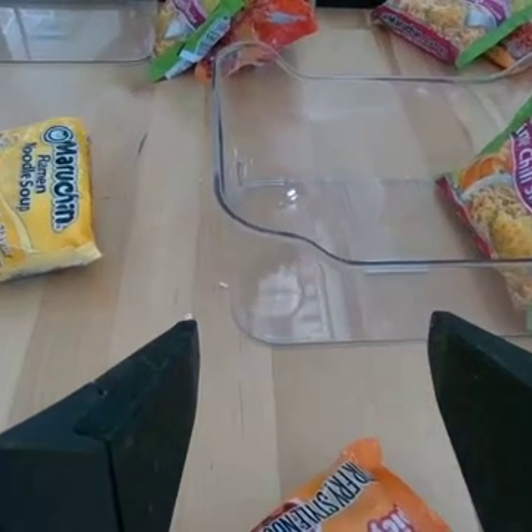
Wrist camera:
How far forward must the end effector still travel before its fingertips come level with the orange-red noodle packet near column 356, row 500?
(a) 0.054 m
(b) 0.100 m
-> (a) 0.054 m
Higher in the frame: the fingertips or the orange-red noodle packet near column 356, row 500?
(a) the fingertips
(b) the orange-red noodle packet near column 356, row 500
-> (a) the fingertips
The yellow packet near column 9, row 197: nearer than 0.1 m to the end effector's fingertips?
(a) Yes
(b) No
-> (b) No
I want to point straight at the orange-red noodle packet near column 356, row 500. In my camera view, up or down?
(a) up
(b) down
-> (b) down
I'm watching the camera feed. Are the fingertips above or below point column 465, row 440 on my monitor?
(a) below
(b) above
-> (b) above
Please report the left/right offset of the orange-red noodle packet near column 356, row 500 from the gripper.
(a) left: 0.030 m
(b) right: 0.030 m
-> (b) right: 0.030 m
